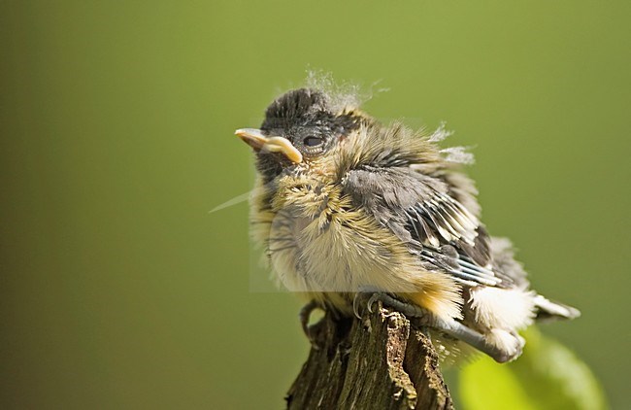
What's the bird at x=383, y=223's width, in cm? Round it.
About 4 cm.
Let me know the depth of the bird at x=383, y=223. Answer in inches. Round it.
About 7 in.
